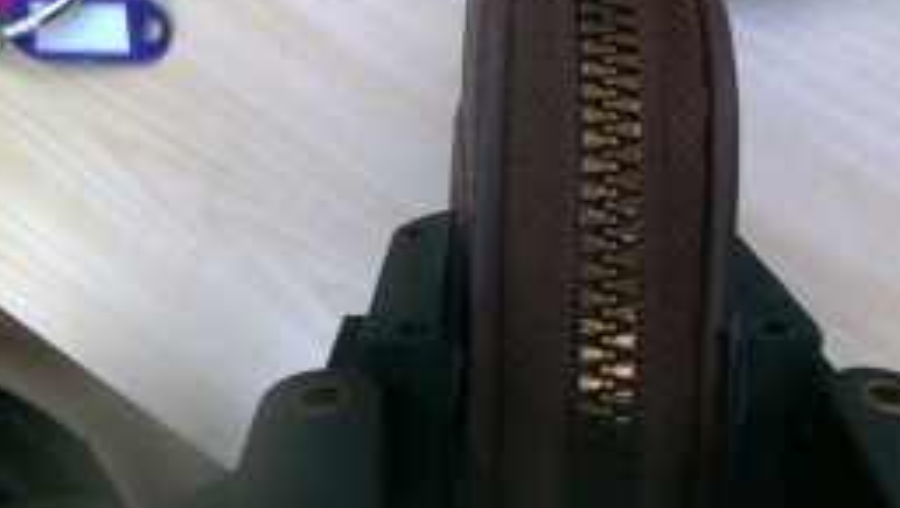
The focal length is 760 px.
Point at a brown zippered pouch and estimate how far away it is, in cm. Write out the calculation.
Position in the image: (597, 127)
Opposite edges: (471, 282), (726, 282)
Span in pixels = 726 - 471 = 255 px
Physical span: about 2.6 cm
Depth = focal length * physical span / span in pixels = 760 * 2.6 / 255 = 7.7 cm
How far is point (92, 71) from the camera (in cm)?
23.9
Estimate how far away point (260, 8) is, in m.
0.228
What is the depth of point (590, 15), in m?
0.078
